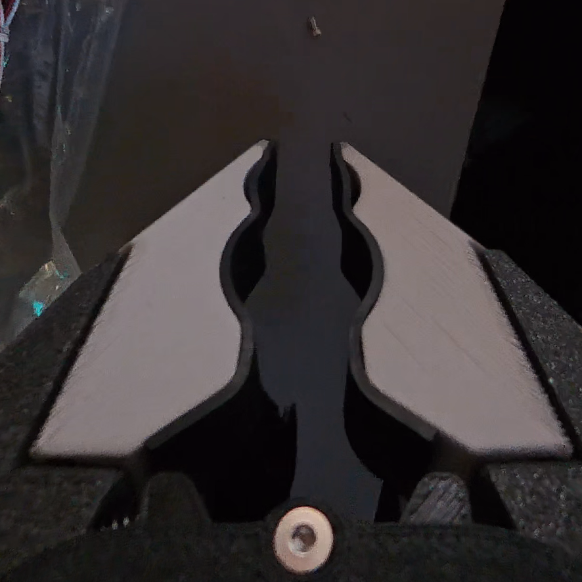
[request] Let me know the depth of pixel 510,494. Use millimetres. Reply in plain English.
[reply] Approximately 64 mm.
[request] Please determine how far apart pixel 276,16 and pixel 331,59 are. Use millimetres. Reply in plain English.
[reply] 26 mm
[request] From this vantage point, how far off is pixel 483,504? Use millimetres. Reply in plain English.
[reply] About 67 mm from the camera.
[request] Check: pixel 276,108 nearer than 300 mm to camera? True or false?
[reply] True
